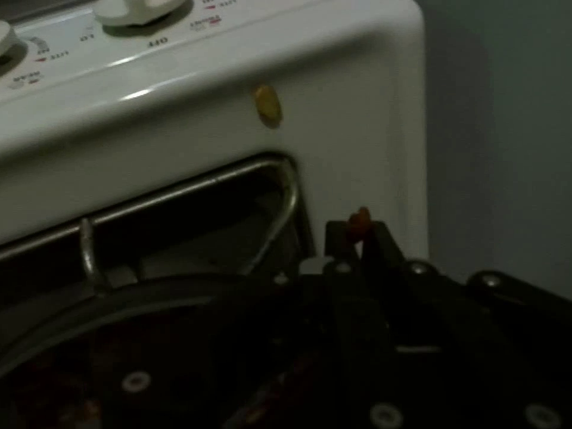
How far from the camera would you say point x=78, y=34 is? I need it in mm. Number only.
229

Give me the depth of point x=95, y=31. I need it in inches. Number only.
9.0

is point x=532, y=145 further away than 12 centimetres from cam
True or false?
true

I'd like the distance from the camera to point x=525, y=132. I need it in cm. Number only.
21.8

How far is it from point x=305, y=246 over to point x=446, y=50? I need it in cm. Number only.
13.4

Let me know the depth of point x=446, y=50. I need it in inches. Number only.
9.4

